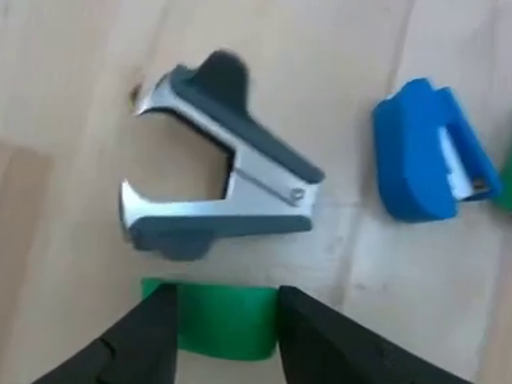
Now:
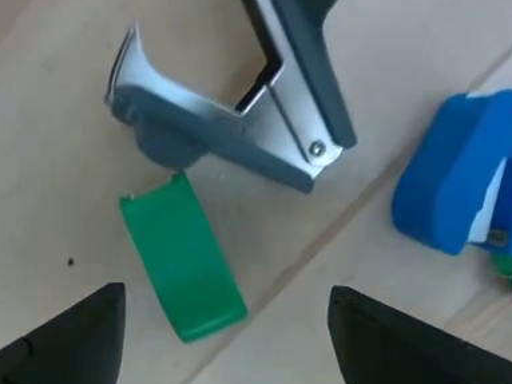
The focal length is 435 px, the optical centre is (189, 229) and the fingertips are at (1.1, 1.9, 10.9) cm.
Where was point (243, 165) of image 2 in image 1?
[249, 234]
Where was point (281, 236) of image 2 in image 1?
[311, 275]
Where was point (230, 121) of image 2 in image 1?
[222, 207]
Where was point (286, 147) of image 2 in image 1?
[274, 205]
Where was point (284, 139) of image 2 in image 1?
[269, 200]
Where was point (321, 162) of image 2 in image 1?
[307, 201]
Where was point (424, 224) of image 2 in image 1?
[414, 207]
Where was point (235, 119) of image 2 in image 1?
[225, 204]
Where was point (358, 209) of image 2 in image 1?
[360, 221]
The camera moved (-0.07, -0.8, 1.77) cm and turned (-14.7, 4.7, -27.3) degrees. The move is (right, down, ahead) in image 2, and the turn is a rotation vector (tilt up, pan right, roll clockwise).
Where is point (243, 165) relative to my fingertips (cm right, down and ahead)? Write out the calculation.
Same point in image 1: (249, 234)
Lens distortion: small
Corrected for the turn = (249, 234) rotated by (14.7, -4.7, 27.3) degrees = (232, 144)
Shift in y = 144 - 165 = -21 px
Pixels from centre = 144 - 229 = -85 px
Depth = (focal length × move down - pixels from centre × move ahead) / shift = (435 × (-0.8) - (-85) × 1.77) / (-21) = (-348 - (-150.45)) / (-21) = -197.55 / (-21) = 9.4 cm
Right of the camera = (x - centre x) × depth / focal length = (243 - 189) × 9.4 / 435 = 1.2 cm
Down from the camera = (y - centre y) × depth / focal length = (165 - 229) × 9.4 / 435 = -1.4 cm
Offset = (right, down, depth) - fingertips = (1.2, -1.4, 9.4) - (1.1, 1.9, 10.9) = (0.1, -3.3, -1.5) cm
Is that point where the fingertips would close? no
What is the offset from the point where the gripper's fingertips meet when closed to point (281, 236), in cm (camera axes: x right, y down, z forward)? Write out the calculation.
Same point in image 1: (311, 275)
Lens distortion: small
Corrected for the turn = (311, 275) rotated by (14.7, -4.7, 27.3) degrees = (266, 209)
Shift in y = 209 - 236 = -27 px
Pixels from centre = 209 - 229 = -20 px
Depth = (focal length × move down - pixels from centre × move ahead) / shift = (435 × (-0.8) - (-20) × 1.77) / (-27) = (-348 - (-35.4)) / (-27) = -312.6 / (-27) = 11.6 cm
Right of the camera = (x - centre x) × depth / focal length = (281 - 189) × 11.6 / 435 = 2.5 cm
Down from the camera = (y - centre y) × depth / focal length = (236 - 229) × 11.6 / 435 = 0.2 cm
Offset = (right, down, depth) - fingertips = (2.5, 0.2, 11.6) - (1.1, 1.9, 10.9) = (1.4, -1.7, 0.7) cm
Is that point where the fingertips would close? maybe
